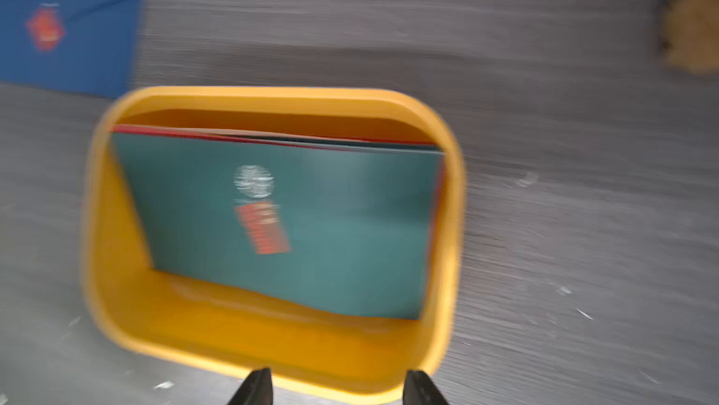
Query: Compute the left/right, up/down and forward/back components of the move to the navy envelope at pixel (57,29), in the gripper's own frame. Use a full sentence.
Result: It's 0.298 m left, 0.095 m up and 0.294 m forward in the gripper's frame.
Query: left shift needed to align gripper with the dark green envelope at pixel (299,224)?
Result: Yes
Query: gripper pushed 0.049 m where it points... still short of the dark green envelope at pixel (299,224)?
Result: Yes
